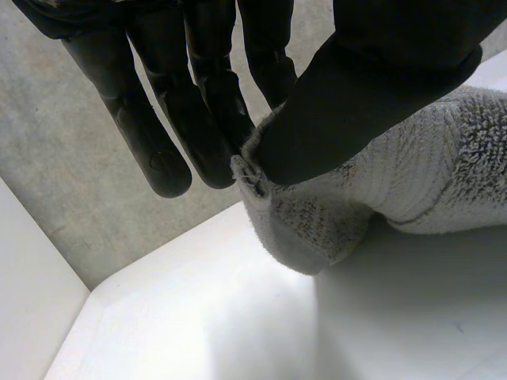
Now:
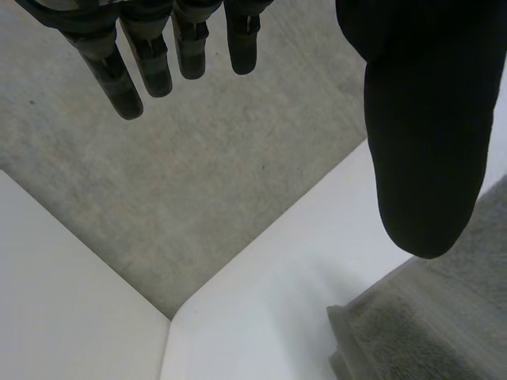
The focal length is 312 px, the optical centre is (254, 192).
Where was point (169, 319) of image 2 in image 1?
[89, 290]
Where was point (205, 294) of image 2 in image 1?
[131, 270]
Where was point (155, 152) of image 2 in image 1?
[112, 124]
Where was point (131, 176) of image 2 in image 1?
[82, 141]
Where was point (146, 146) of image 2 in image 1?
[105, 116]
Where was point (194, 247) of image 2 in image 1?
[131, 224]
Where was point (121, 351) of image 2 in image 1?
[29, 308]
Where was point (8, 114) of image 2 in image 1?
out of view
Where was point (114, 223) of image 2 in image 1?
[54, 184]
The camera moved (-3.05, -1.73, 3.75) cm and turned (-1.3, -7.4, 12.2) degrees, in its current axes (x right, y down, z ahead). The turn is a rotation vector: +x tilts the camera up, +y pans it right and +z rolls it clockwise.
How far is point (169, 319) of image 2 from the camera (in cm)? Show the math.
Match in image 1: (89, 290)
Lens distortion: small
Without the rotation = (89, 290) rotated by (1.3, 7.4, -12.2) degrees = (160, 304)
Shift in y = 304 - 319 = -15 px
Pixels from centre = 304 - 192 = 112 px
Depth = (focal length * move down - pixels from centre * move ahead) / shift = (312 * (-1.73) - 112 * 3.75) / (-15) = (-539.76 - 420) / (-15) = -959.76 / (-15) = 64.0 cm
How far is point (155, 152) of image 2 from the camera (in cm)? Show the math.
Match in image 1: (112, 124)
Lens distortion: small
Without the rotation = (112, 124) rotated by (1.3, 7.4, -12.2) degrees = (146, 146)
Shift in x = 146 - 155 = -9 px, too small to triangulate
Depth: about 59.4 cm
